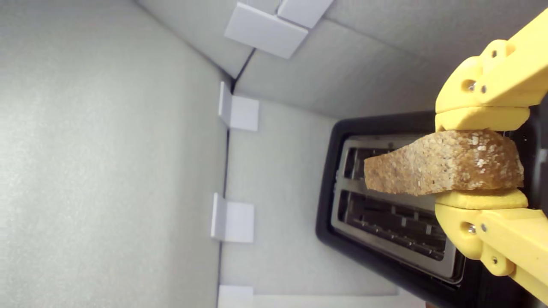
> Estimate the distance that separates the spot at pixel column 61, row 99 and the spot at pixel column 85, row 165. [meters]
About 0.078 m.
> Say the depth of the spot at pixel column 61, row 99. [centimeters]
About 35.5 cm.
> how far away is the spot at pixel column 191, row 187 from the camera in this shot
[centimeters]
About 48.7 cm.
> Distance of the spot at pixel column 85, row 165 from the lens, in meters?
About 0.360 m.
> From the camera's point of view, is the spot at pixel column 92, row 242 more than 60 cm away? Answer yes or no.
No.
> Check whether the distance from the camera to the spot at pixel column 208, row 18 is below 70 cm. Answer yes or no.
Yes.
